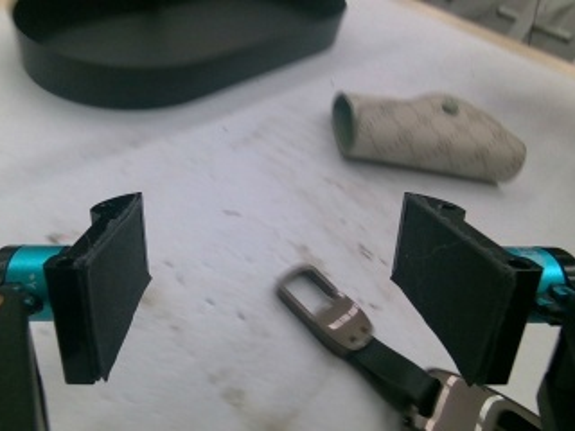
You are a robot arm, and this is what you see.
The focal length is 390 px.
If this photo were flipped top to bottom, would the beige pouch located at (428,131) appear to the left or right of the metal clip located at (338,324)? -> right
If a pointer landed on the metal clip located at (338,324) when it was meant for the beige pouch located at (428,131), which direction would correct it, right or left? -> right
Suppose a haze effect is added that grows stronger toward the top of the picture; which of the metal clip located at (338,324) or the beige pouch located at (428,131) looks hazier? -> the beige pouch
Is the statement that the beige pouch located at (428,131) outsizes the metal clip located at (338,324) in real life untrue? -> no
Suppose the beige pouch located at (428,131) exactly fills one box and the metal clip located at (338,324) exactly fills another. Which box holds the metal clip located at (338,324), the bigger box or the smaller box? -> the smaller box
